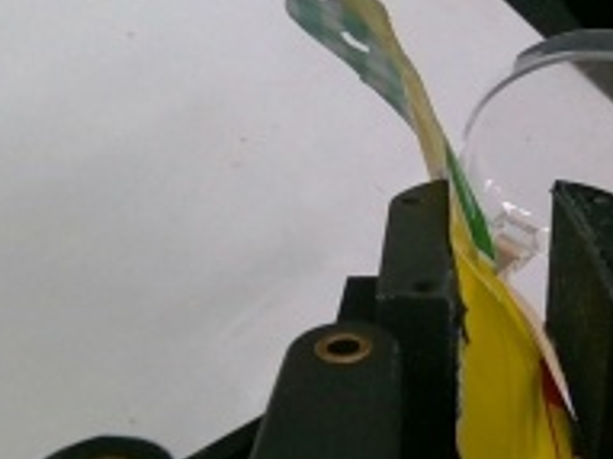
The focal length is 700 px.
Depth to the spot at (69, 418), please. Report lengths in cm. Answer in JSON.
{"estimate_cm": 27}
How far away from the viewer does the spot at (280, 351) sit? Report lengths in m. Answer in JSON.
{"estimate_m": 0.30}
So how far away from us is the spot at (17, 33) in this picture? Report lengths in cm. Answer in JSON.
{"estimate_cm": 33}
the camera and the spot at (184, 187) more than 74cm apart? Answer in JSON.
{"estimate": false}
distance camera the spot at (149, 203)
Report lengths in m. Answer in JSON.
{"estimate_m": 0.31}
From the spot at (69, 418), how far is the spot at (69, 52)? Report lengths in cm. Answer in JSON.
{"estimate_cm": 16}
